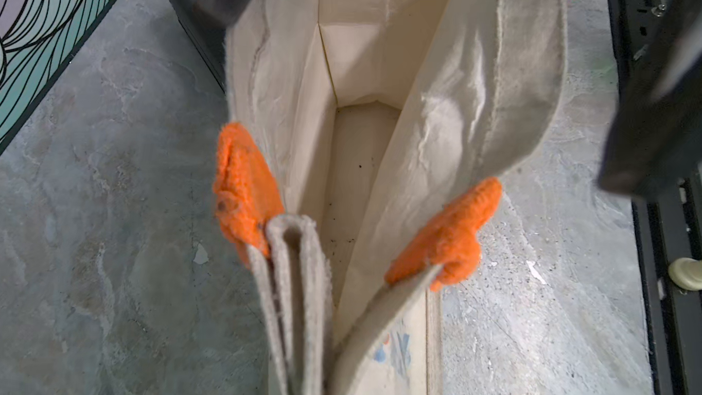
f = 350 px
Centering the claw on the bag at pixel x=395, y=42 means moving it 6 centimetres to the right and 7 centimetres up.
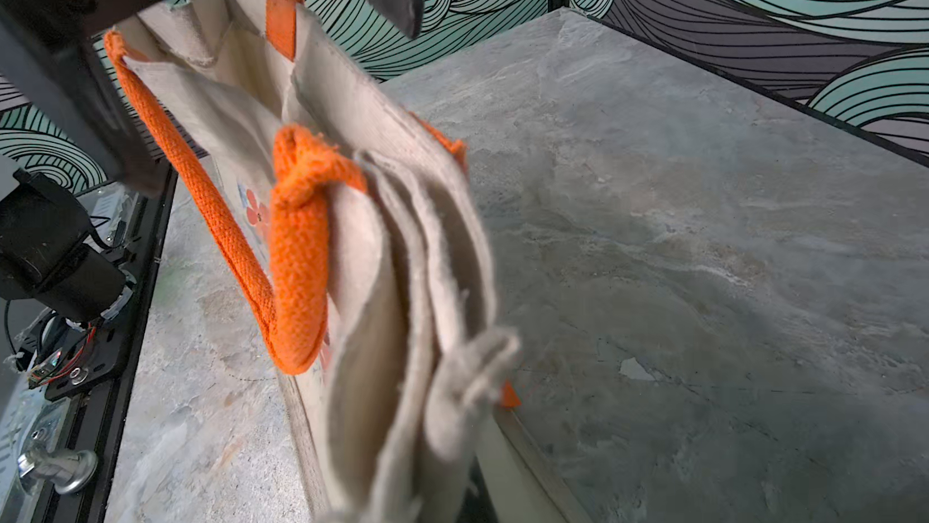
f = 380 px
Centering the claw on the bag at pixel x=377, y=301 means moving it 1 centimetre to the left and 5 centimetres up.
